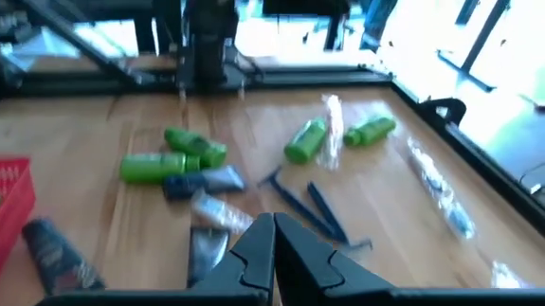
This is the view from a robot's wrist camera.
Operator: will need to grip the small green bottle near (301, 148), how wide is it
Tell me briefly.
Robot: The small green bottle near (301, 148) has a width of 42 millimeters.
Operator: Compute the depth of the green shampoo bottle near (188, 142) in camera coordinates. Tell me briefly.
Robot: The depth of the green shampoo bottle near (188, 142) is 420 millimeters.
